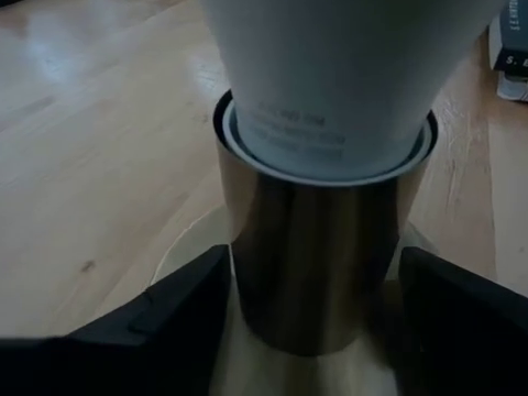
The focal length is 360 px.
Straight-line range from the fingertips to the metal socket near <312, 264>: 2.7 centimetres.
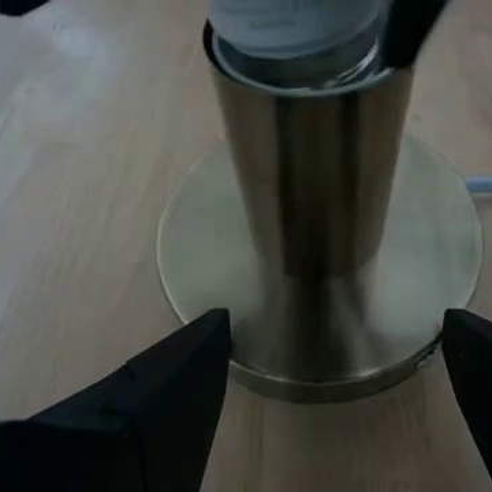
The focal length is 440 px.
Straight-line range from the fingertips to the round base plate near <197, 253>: 6.0 centimetres.
